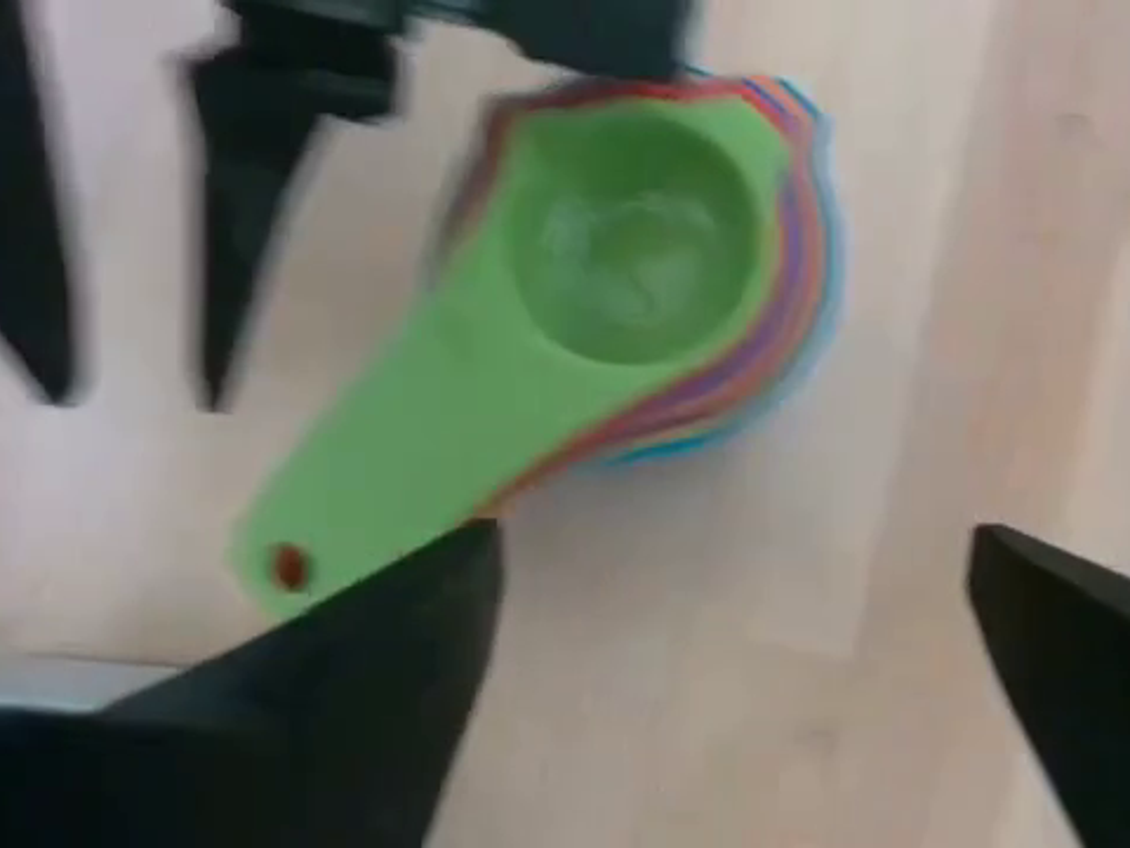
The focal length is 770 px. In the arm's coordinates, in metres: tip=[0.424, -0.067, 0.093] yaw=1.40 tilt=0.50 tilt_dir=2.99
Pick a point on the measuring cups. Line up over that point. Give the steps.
Measuring cups: pixel (617, 281)
Going straight down, the gripper lands at: (709, 543)
Gap right in the image ≈ -0.021 m
Gap up in the image ≈ 0.053 m
Image right, in the arm's axes = (cos(yaw), sin(yaw)) = (cos(1.40), sin(1.40)) = (0.170, 0.985)
Image up, in the arm's axes = (-sin(yaw), cos(yaw)) = (-0.985, 0.170)
Move = gap right × image right + gap up × image up = -0.021 × (0.170, 0.985) + 0.053 × (-0.985, 0.170) = (-0.056, -0.012) m
Target = tip + move = (0.424, -0.067) + (-0.056, -0.012) = (0.368, -0.079) m
Length of the move = √((-0.056)² + (-0.012)²) = 0.057 m
Lined up to begin with (within 0.02 m)? 0.057 ≥ 0.02, so no
